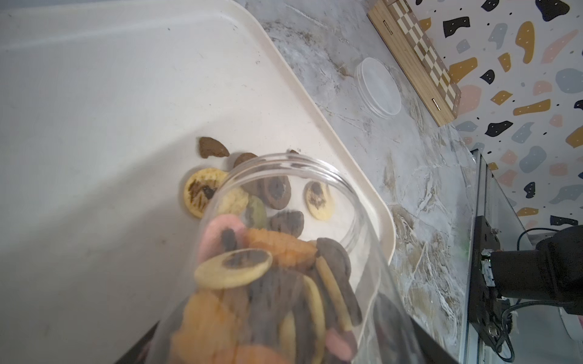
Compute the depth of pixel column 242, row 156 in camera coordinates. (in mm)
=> Maybe 150 mm.
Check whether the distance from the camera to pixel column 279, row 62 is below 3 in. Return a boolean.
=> False
